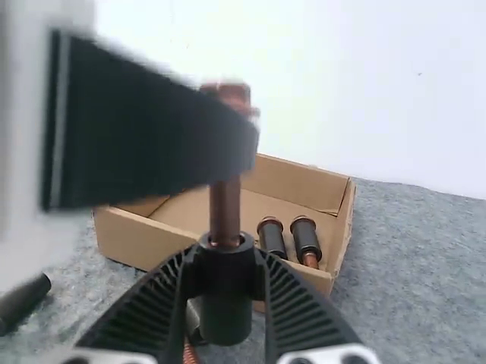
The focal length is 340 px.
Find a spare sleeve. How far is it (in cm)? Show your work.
Pixel: (22, 299)
Endpoints: (10, 291), (30, 313)
Apparent span = sqrt((30 - 10)^2 + (313 - 291)^2) = 30 px
Real span: about 1.6 cm
Distance from the camera = focal length * real span / apparent span = 340 * 1.6 / 30 = 18.1 cm
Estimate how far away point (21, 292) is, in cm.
19.2
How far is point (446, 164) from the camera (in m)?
0.39
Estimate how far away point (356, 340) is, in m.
0.08
